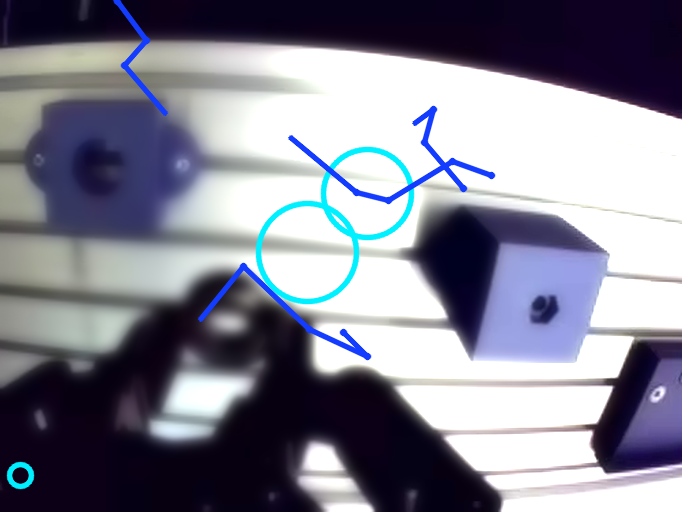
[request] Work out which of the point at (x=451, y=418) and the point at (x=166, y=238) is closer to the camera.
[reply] point at (x=166, y=238)
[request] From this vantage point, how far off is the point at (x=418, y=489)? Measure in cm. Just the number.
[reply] 9.2
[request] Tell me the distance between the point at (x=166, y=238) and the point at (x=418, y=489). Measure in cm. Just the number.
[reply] 27.6
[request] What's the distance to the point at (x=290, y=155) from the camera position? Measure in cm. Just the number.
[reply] 31.1
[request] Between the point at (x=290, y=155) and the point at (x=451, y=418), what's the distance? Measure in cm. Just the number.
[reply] 23.9
